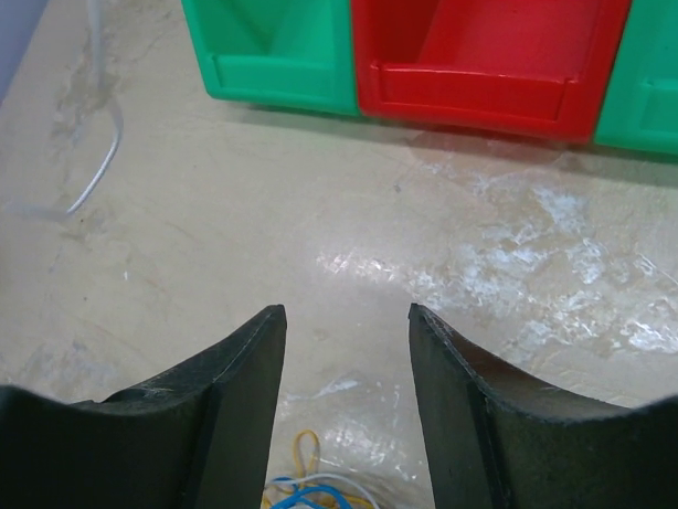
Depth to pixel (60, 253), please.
Around 372 millimeters.

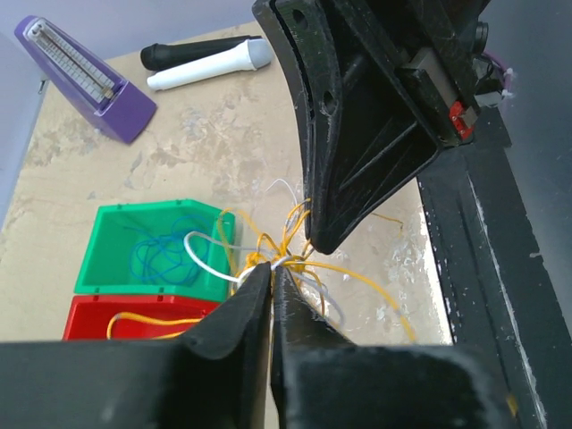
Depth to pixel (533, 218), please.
Around 404 millimeters.

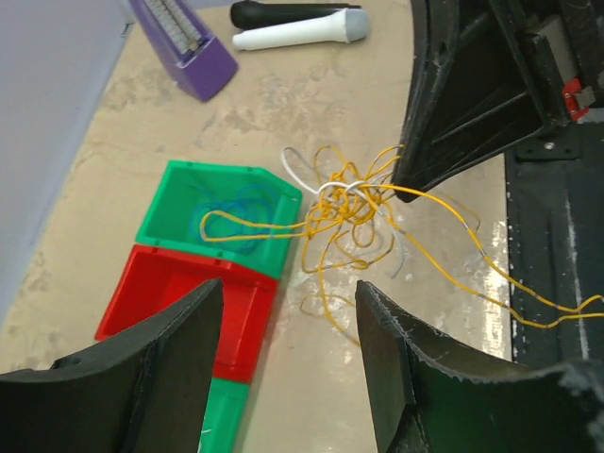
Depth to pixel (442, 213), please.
Around 455 millimeters.

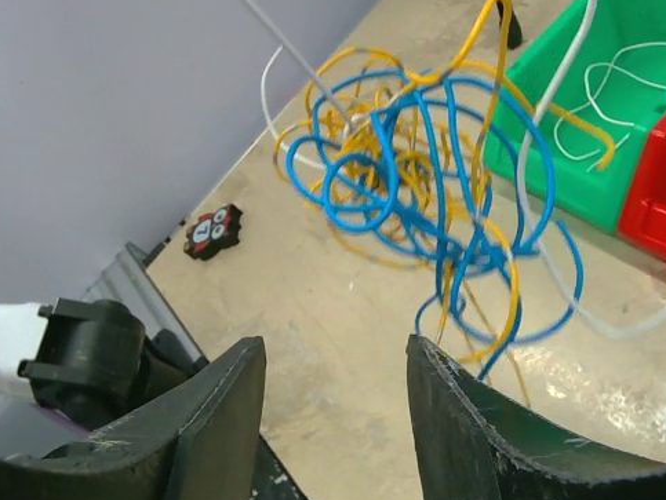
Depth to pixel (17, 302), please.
Around 664 millimeters.

